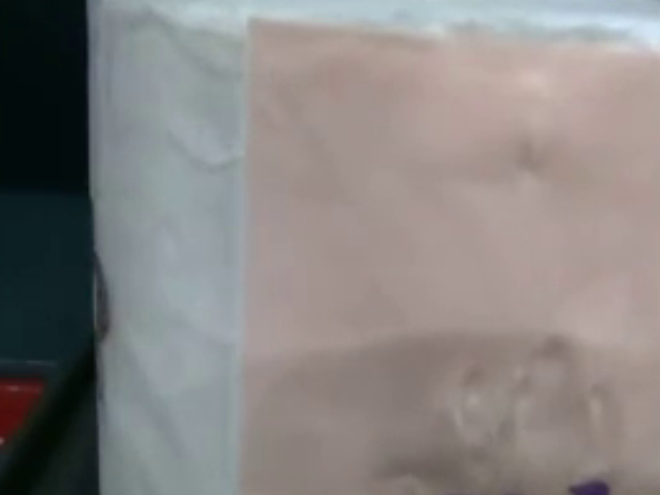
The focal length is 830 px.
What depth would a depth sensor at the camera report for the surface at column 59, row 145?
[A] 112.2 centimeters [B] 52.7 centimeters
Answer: [B] 52.7 centimeters
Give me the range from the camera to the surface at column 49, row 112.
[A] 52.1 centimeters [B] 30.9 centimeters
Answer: [A] 52.1 centimeters
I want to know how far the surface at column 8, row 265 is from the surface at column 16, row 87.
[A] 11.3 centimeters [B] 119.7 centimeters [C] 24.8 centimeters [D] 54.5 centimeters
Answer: [A] 11.3 centimeters
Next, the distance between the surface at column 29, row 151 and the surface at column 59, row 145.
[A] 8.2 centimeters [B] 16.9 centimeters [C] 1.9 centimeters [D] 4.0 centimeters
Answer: [C] 1.9 centimeters
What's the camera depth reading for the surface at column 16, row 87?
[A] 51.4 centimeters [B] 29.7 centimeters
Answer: [A] 51.4 centimeters
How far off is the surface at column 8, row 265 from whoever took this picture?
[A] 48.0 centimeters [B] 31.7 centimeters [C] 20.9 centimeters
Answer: [A] 48.0 centimeters
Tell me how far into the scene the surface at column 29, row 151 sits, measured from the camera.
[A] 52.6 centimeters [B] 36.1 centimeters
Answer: [A] 52.6 centimeters
